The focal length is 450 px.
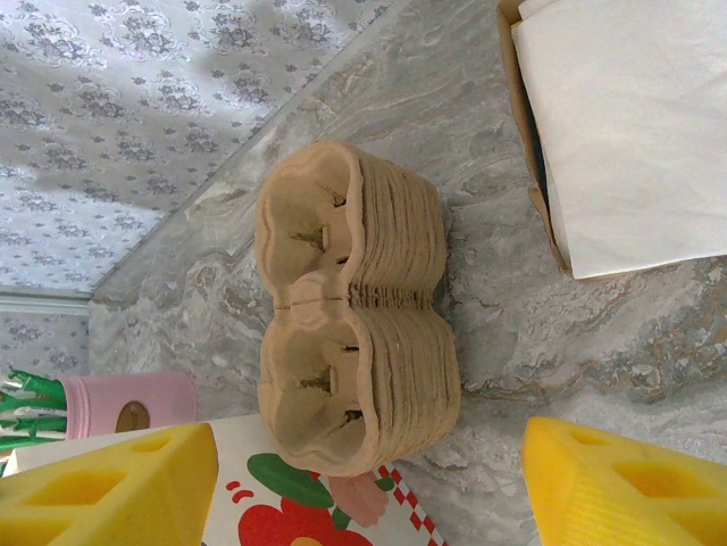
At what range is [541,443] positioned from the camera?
85 millimetres

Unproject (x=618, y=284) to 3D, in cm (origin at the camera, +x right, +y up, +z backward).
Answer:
(17.1, -0.8, -29.8)

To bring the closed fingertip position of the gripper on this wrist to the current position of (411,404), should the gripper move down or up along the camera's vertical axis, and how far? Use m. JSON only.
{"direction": "down", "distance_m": 0.045}

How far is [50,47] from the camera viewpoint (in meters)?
0.443

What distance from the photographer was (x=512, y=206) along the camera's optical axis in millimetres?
352

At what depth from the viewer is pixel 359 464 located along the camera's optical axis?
0.253m

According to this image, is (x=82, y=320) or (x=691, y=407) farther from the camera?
(x=82, y=320)

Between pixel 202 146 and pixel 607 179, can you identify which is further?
pixel 202 146

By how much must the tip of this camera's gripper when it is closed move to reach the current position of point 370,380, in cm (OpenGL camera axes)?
(0.2, -2.5, -15.6)

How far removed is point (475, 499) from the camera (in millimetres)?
342

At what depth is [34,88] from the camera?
1.571ft

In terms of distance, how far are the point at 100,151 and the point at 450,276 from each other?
1.641 feet

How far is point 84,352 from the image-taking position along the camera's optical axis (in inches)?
36.08

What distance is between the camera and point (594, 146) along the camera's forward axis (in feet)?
0.907

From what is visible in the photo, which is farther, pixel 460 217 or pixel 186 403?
pixel 186 403

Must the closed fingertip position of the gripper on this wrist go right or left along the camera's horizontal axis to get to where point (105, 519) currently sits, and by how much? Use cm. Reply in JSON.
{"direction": "left", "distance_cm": 3.5}

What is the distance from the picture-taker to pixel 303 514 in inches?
11.57

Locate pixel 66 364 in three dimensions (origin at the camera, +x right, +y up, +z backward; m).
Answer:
(-0.600, -0.183, -0.883)

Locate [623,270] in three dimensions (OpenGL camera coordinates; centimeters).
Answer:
(14.2, 0.2, -24.2)

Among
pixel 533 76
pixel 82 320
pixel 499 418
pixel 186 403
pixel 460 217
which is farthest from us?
pixel 82 320

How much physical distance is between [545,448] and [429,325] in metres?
0.235

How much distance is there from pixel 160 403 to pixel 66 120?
0.366 meters

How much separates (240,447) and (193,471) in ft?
0.817

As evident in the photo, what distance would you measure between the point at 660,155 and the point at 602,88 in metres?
0.059

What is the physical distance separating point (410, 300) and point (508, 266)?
0.287ft

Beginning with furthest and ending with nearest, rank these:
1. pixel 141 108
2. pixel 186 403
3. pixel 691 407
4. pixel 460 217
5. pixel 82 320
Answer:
pixel 82 320, pixel 186 403, pixel 141 108, pixel 460 217, pixel 691 407

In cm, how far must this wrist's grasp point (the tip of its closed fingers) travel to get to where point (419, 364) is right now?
19.7
